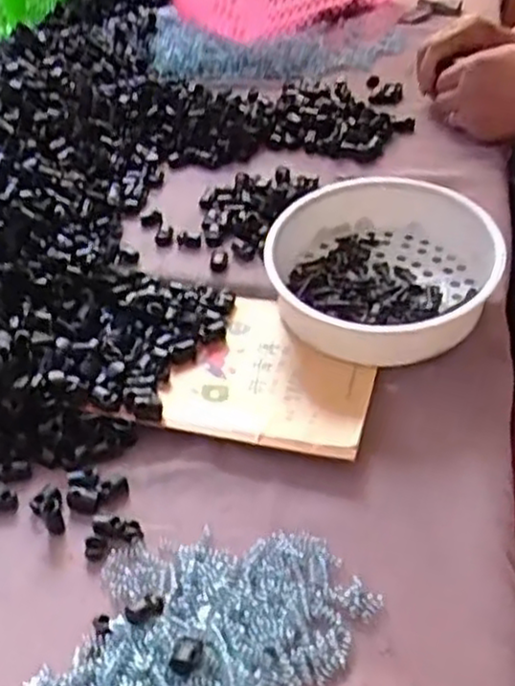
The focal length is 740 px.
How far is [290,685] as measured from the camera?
0.358 meters

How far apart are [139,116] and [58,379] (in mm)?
385

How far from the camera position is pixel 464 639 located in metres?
0.379

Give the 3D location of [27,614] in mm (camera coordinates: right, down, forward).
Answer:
(-130, 153, 399)

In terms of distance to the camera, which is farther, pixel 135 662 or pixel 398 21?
pixel 398 21

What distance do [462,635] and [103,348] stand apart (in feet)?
0.971

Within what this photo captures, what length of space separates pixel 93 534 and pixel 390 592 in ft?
0.573

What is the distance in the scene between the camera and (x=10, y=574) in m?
0.419

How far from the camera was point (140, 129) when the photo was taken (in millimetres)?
764

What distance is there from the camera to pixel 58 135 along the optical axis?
71.5 centimetres

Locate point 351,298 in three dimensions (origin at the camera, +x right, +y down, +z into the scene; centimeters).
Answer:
(6.9, -3.2, 56.0)

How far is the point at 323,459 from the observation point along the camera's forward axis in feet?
1.515

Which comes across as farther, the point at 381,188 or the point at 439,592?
the point at 381,188

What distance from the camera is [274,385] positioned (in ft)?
1.686

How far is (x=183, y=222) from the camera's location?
2.144ft

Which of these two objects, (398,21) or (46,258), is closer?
(46,258)

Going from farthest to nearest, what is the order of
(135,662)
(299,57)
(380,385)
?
(299,57)
(380,385)
(135,662)

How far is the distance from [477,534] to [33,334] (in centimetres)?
32.3

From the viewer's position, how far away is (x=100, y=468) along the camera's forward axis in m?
0.467

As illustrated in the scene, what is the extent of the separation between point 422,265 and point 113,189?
0.285m

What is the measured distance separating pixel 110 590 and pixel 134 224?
34.8 cm

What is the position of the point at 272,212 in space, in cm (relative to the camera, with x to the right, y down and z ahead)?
(1.2, -10.7, 63.5)

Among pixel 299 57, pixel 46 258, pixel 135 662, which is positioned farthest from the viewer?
pixel 299 57
